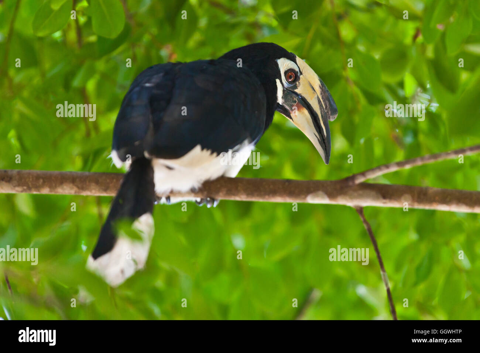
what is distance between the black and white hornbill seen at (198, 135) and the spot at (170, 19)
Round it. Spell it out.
eleven inches
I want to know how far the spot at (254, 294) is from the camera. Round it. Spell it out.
forty-six inches
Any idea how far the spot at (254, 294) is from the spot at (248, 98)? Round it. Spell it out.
thirteen inches
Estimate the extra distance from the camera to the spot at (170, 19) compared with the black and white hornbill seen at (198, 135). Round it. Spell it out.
eight inches
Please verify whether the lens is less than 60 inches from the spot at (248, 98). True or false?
true
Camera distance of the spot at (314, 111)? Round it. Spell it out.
forty-five inches
